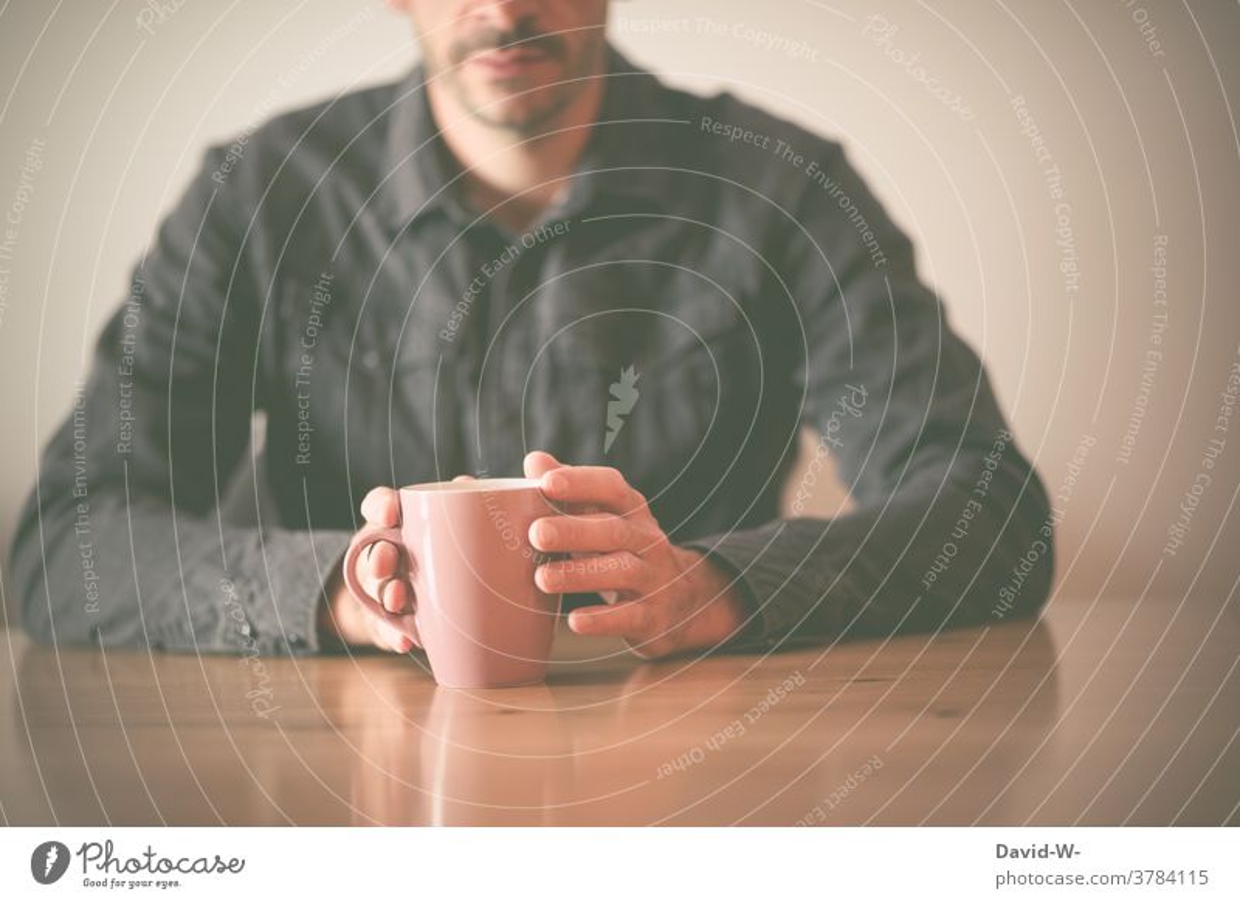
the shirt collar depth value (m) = 1.244
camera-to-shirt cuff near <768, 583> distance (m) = 0.991
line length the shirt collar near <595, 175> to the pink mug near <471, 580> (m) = 0.450
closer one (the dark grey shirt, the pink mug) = pink mug
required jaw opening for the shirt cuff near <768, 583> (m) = 0.067
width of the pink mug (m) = 0.105
